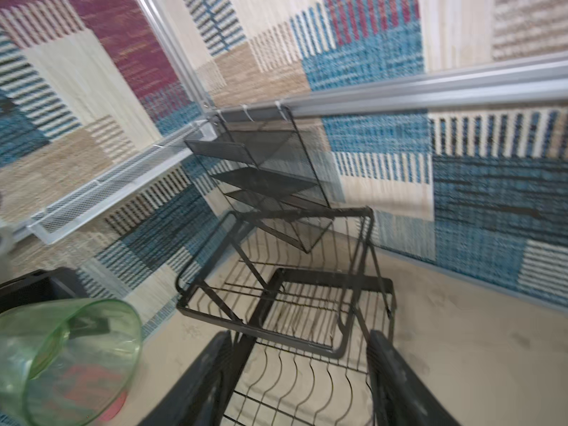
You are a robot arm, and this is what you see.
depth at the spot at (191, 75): 0.713 meters
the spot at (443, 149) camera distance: 0.374 meters
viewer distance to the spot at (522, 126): 0.288 meters
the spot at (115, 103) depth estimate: 0.637 meters
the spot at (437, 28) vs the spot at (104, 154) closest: the spot at (437, 28)
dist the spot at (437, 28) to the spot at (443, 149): 0.164 meters
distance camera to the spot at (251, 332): 0.296 meters
